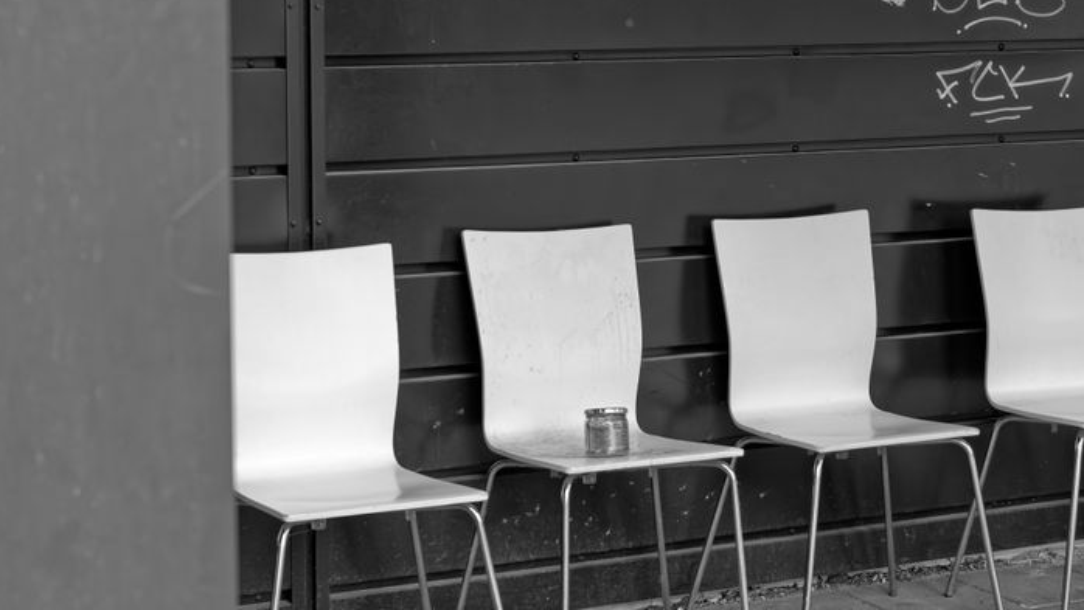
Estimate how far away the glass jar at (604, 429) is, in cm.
390.2
